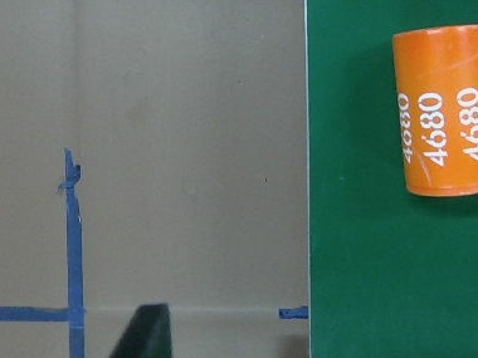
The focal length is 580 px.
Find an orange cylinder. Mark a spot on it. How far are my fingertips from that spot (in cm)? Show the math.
Where the fingertips would meet: at (346, 319), depth: about 16.0 cm
Orange cylinder: at (440, 62), depth: about 28.5 cm
Forward = object depth - fingertip depth = 28.5 - 16.0 = 12.5 cm
Right of the fingertips: about 5.5 cm
Down from the fingertips: about -7.9 cm
Distance = sqrt(forward^2 + right^2 + down^2) = sqrt(12.5^2 + 5.5^2 + (-7.9)^2) = 15.8 cm
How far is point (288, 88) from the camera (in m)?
0.386
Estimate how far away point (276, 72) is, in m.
0.386
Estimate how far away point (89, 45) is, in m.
0.387
